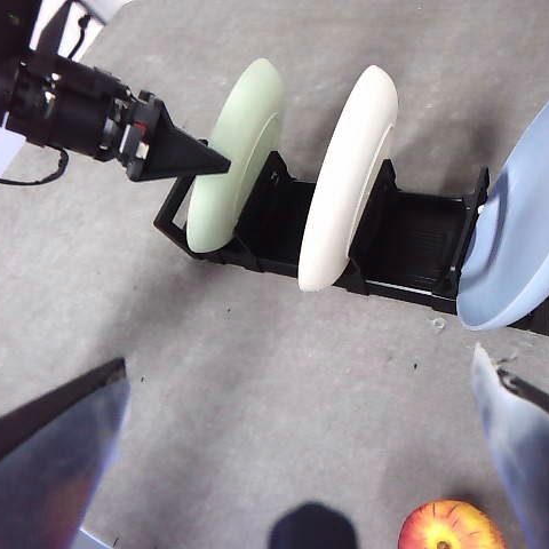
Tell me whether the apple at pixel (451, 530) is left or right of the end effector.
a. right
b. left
a
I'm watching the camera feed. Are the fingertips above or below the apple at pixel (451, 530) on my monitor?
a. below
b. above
b
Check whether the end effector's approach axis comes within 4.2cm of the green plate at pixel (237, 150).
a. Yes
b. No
b
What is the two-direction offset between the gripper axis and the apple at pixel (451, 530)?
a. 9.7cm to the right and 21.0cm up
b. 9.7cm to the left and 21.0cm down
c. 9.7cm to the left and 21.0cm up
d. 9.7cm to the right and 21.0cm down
d
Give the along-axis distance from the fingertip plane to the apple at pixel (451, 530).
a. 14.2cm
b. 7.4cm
a
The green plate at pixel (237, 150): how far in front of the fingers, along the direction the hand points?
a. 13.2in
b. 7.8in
a
